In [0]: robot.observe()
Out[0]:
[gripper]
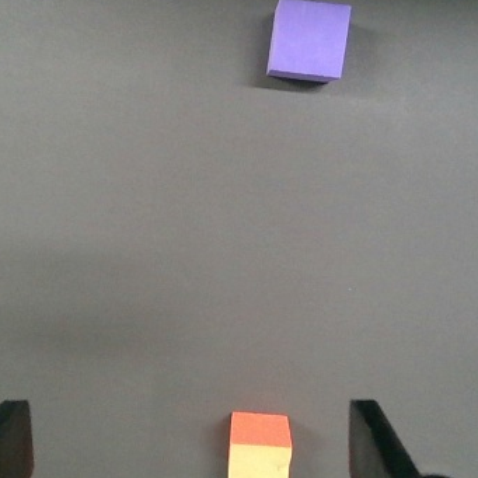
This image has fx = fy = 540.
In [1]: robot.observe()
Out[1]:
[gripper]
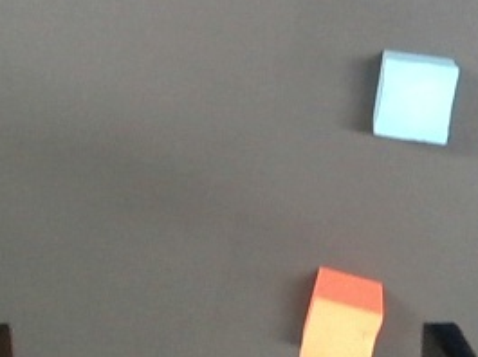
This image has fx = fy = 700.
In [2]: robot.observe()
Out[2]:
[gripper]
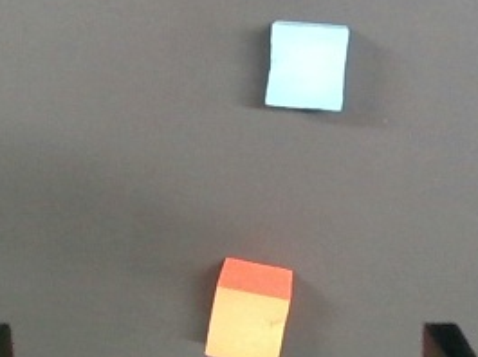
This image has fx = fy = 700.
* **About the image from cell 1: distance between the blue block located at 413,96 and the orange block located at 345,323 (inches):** 8.1
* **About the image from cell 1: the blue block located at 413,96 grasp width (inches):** 2.5
